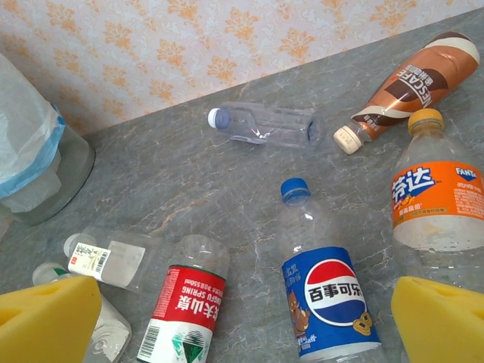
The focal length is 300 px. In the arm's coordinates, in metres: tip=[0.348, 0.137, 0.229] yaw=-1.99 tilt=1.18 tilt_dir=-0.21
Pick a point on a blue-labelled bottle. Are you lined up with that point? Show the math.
Blue-labelled bottle: pixel (335, 332)
Where the gripper would land if lowered vertically: (346, 356)
Error right in the image ≈ -0.004 m
Error up in the image ≈ 0.016 m
Image right, in the arm's axes = (cos(yaw), sin(yaw)) = (cos(-1.99), sin(-1.99)) = (-0.407, -0.913)
Image up, in the arm's axes = (-sin(yaw), cos(yaw)) = (0.913, -0.407)
Move = error right × image right + error up × image up = -0.004 × (-0.407, -0.913) + 0.016 × (0.913, -0.407) = (0.016, -0.003) m
New position = tip + move = (0.348, 0.137) + (0.016, -0.003) = (0.364, 0.134) m
Length of the move = √(0.016² + (-0.003)²) = 0.016 m
Lined up (within 0.02 m)? 0.016 < 0.02, so yes
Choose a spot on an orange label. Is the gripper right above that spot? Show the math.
Orange label: pixel (434, 188)
Where the gripper would land if lowered vertically: (346, 356)
Error right in the image ≈ 0.093 m
Error up in the image ≈ 0.105 m
Image right, in the arm's axes = (cos(yaw), sin(yaw)) = (cos(-1.99), sin(-1.99)) = (-0.407, -0.913)
Image up, in the arm's axes = (-sin(yaw), cos(yaw)) = (0.913, -0.407)
Move = error right × image right + error up × image up = 0.093 × (-0.407, -0.913) + 0.105 × (0.913, -0.407) = (0.058, -0.128) m
New position = tip + move = (0.348, 0.137) + (0.058, -0.128) = (0.406, 0.009) m
Length of the move = √(0.058² + (-0.128)²) = 0.141 m
Lined up (within 0.02 m)? 0.141 ≥ 0.02, so no
